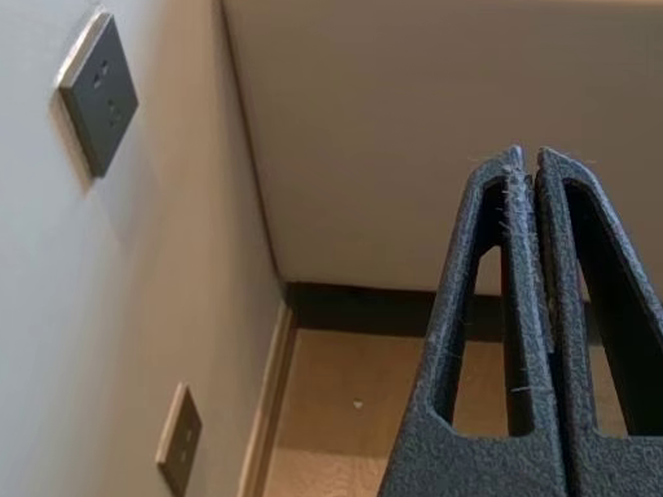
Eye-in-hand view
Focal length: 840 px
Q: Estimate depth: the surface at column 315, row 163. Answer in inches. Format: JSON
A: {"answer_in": 41.6}
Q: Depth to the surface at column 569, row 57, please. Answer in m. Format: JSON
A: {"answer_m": 0.877}
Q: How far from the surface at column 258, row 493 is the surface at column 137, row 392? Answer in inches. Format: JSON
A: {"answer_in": 19.3}
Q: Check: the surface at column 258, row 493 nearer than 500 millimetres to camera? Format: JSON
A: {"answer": false}
